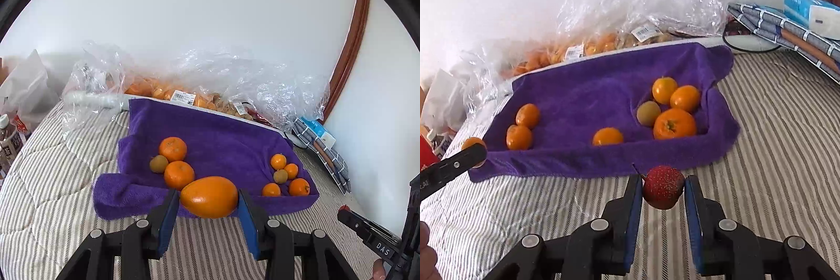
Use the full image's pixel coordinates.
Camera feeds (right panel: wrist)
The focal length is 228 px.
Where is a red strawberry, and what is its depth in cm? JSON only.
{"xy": [662, 186], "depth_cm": 11.1}
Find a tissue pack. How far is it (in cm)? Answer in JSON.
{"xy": [815, 15], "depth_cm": 28.6}
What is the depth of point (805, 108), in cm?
24.5
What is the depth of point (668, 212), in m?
0.186
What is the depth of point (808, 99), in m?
0.256
